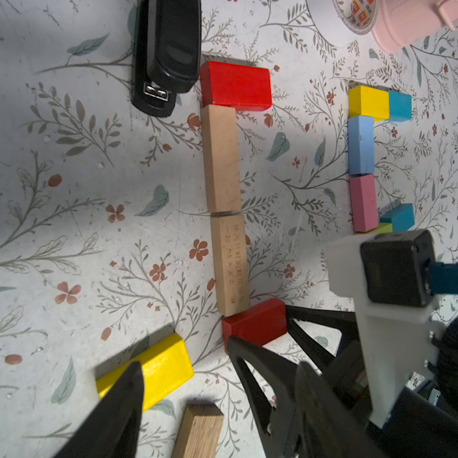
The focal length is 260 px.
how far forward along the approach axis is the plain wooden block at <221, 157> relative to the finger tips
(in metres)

0.139 metres

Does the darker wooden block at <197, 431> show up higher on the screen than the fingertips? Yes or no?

No

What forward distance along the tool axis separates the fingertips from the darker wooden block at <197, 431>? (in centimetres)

4.9 centimetres

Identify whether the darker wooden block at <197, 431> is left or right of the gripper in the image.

Left

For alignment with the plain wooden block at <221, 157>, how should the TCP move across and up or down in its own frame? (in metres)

Right: 0.003 metres, up: 0.040 metres

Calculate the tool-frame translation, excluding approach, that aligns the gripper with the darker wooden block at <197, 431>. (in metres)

Left: 0.016 metres, down: 0.131 metres

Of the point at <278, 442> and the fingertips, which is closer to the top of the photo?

The fingertips

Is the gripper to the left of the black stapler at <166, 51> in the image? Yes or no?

No

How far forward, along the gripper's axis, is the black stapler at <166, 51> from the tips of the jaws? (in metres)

0.106 metres

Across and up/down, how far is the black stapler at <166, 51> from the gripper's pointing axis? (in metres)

Left: 0.028 metres, up: 0.102 metres

